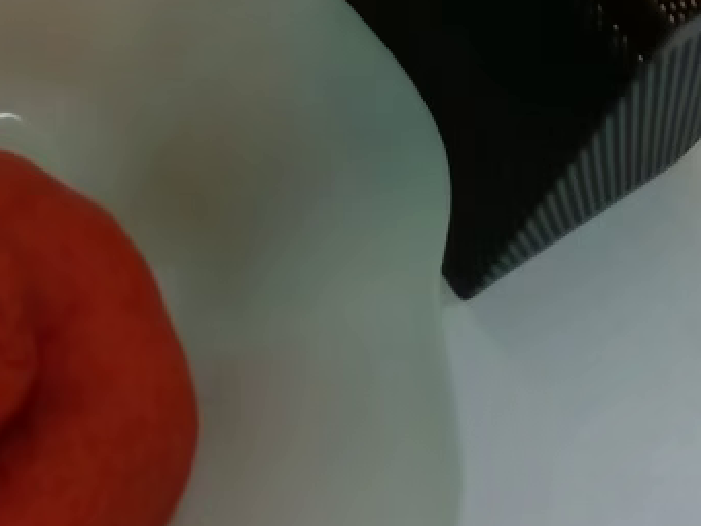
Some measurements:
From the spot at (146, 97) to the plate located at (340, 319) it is 65 millimetres.
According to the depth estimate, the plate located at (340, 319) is 226 millimetres from the camera.
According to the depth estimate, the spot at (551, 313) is 281 millimetres from the camera.
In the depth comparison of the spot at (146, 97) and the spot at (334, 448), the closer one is the spot at (334, 448).
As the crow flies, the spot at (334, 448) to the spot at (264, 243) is 46 millimetres.
